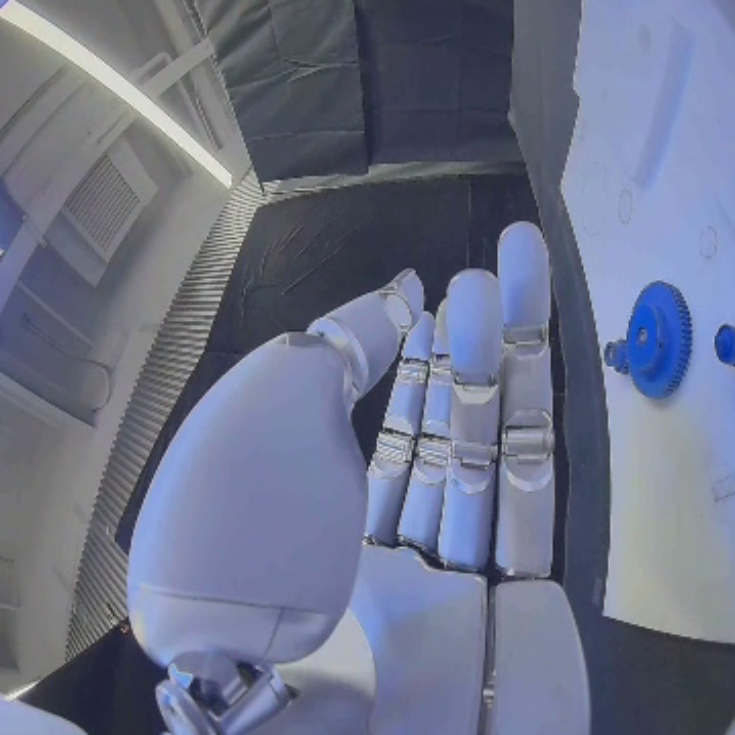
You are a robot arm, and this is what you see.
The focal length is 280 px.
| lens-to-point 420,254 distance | 97 centimeters |
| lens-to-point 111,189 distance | 120 centimeters |
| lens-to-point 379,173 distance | 119 centimeters |
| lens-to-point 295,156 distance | 111 centimeters |
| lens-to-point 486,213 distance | 97 centimeters |
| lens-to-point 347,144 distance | 104 centimeters |
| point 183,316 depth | 128 centimeters |
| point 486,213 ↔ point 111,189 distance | 216 centimeters |
